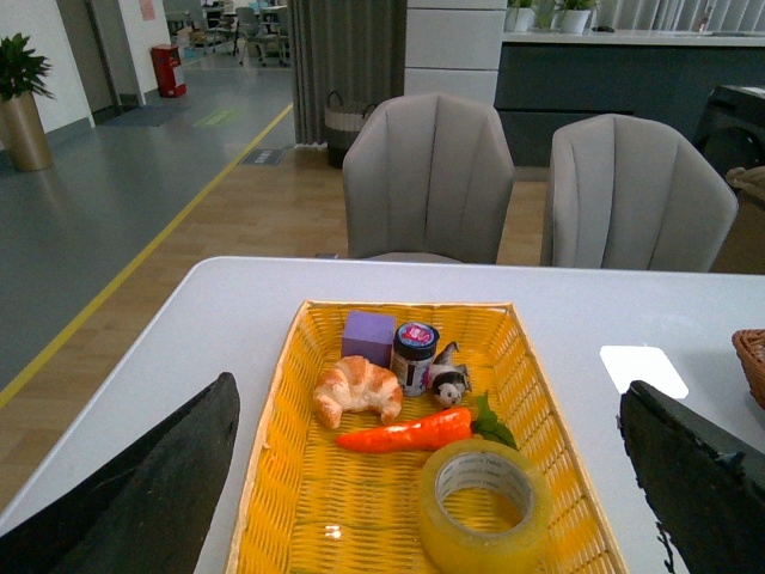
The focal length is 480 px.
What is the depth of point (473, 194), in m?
1.207
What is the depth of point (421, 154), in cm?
123.2
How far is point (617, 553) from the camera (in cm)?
35.0
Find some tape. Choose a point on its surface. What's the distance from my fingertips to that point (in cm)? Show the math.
Where the fingertips would meet: pixel (423, 394), depth: about 10.2 cm
Tape: pixel (471, 463), depth: about 44.2 cm
Forward = object depth - fingertip depth = 44.2 - 10.2 = 34.0 cm
Right of the fingertips: about 7.4 cm
Down from the fingertips: about 13.6 cm
Straight-line distance = sqrt(forward^2 + right^2 + down^2) = sqrt(34.0^2 + 7.4^2 + 13.6^2) = 37.4 cm
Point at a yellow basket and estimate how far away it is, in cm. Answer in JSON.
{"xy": [323, 507], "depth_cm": 43.6}
